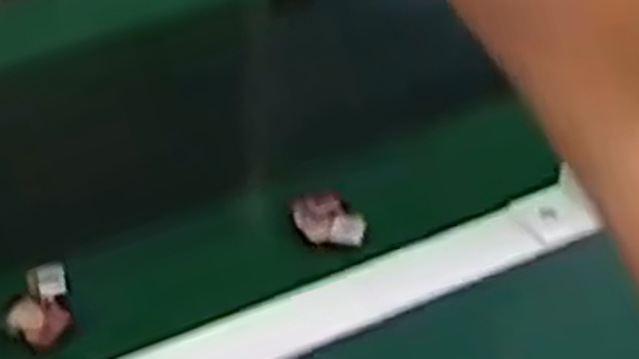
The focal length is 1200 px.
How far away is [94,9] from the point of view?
89.0 cm

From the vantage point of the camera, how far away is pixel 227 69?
2.996 feet

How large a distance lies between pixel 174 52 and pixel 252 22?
2.49 inches

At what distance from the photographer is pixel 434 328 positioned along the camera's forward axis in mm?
655

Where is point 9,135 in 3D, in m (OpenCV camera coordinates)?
(-0.229, -0.033, 0.879)

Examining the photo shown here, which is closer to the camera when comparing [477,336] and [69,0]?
[477,336]

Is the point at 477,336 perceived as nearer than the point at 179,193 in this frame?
Yes

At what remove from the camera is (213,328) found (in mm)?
668

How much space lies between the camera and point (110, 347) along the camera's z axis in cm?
89.2

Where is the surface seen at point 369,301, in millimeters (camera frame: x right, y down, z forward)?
(27, 66, 661)

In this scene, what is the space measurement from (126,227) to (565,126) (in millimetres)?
608

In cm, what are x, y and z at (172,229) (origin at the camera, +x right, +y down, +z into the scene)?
(-11.1, 3.7, 90.4)

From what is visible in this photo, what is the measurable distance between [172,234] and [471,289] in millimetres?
319

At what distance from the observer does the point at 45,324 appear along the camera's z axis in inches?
26.34

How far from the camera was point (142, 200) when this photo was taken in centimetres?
90.1

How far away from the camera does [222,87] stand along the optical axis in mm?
912

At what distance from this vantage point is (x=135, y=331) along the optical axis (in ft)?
2.943

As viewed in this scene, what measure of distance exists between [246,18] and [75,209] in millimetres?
194

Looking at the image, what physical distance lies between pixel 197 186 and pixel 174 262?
60 millimetres

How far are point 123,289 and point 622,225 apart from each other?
0.625 meters
